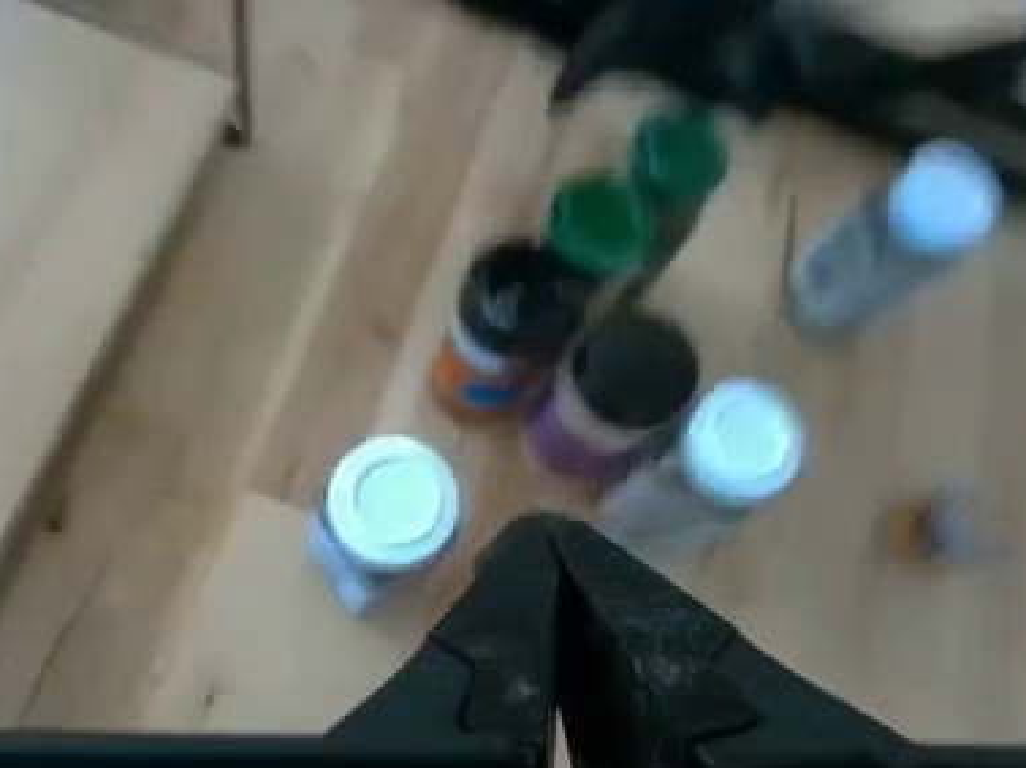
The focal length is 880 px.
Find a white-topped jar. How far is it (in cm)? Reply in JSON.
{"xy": [384, 527], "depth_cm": 29.5}
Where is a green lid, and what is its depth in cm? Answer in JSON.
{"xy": [601, 226], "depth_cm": 35.2}
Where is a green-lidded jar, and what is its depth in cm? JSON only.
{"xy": [679, 158], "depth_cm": 36.0}
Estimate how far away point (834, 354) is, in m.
0.482
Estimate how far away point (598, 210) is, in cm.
35.4
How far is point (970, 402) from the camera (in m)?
0.486
